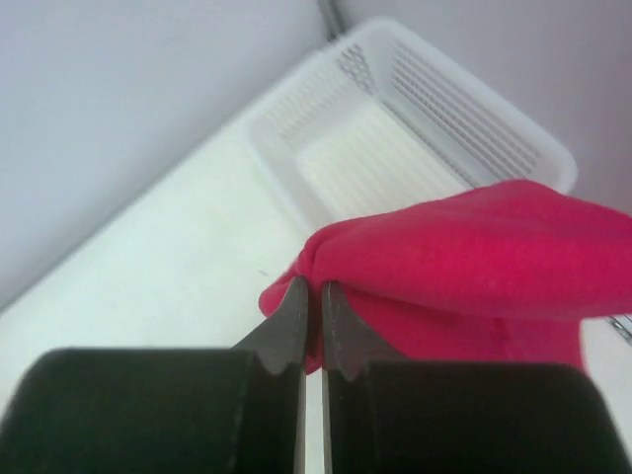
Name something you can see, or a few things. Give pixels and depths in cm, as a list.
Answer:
- white perforated basket [415, 128]: 54.7 cm
- pink t-shirt [474, 267]: 13.4 cm

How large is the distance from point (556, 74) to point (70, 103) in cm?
61.4

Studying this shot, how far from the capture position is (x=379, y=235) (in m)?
0.141

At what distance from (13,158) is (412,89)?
0.590 m

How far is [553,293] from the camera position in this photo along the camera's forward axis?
0.137 meters

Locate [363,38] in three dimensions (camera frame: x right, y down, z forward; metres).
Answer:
(0.055, -0.268, 0.520)

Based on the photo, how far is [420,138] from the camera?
0.537 metres

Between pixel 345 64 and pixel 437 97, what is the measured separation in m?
0.140

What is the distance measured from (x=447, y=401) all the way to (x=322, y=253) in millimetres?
109

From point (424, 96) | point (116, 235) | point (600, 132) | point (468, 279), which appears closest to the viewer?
point (468, 279)

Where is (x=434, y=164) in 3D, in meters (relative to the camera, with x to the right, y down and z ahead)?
(0.147, -0.098, 0.514)

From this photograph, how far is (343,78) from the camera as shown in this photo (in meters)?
0.555

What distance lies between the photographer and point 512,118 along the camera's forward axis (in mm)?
400

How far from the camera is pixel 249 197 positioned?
2.171 feet

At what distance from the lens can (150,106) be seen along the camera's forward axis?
631 mm

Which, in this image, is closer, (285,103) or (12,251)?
(285,103)

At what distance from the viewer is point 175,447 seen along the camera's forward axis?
0.100ft

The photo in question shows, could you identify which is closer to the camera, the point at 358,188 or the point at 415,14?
the point at 415,14
